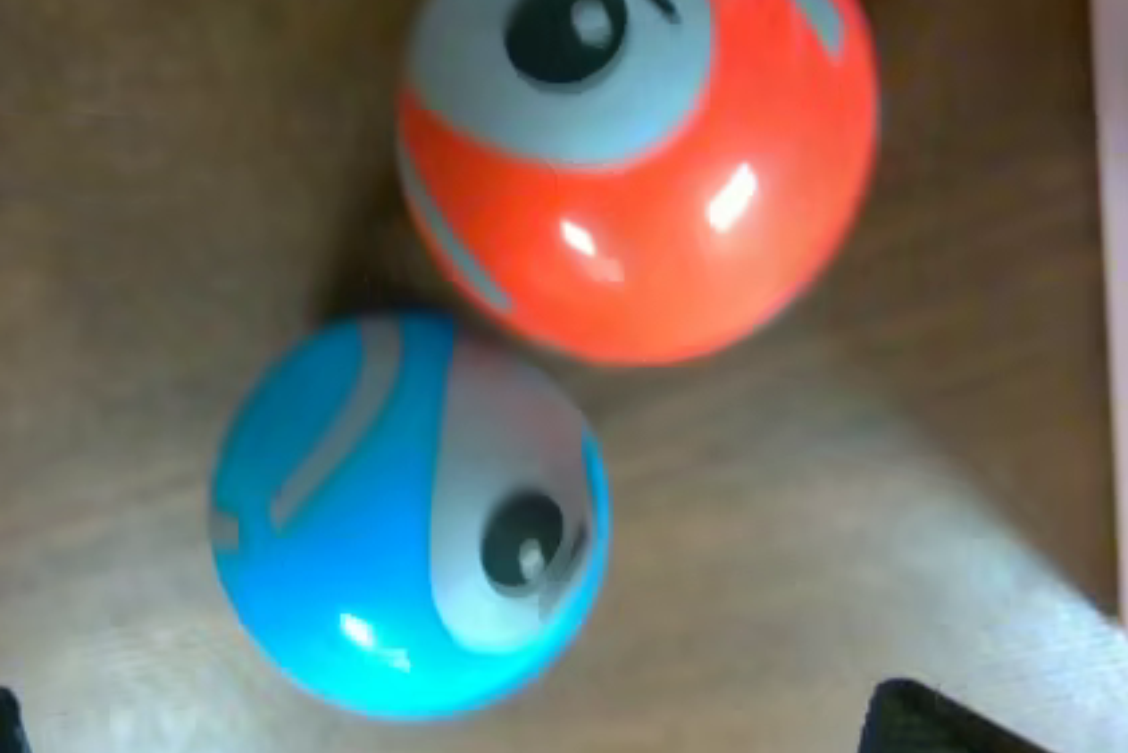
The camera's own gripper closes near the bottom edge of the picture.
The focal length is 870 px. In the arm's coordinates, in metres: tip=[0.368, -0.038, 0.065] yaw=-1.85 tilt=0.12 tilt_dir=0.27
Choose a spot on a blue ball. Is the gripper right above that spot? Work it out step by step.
Blue ball: pixel (408, 499)
Spot straight below the gripper: (459, 644)
Error right in the picture ≈ -0.006 m
Error up in the picture ≈ 0.019 m
Picture right, in the arm's axes = (cos(yaw), sin(yaw)) = (cos(-1.85), sin(-1.85)) = (-0.276, -0.961)
Picture up, in the arm's axes = (-sin(yaw), cos(yaw)) = (0.961, -0.276)
Move = error right * picture right + error up * picture up = -0.006 * (-0.276, -0.961) + 0.019 * (0.961, -0.276) = (0.020, 0.001) m
New position = tip + move = (0.368, -0.038) + (0.020, 0.001) = (0.388, -0.037) m
Distance to move = sqrt(0.020^2 + 0.001^2) = 0.02002 m
Lined up (within 0.02 m)? 0.02002 >= 0.02, so no
